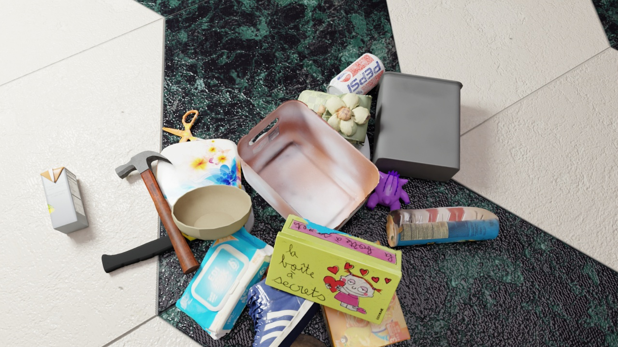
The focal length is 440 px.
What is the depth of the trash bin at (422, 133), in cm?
102.5
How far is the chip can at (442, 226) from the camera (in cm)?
95.2
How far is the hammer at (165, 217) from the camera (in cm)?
90.7
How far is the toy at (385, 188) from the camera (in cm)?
98.2
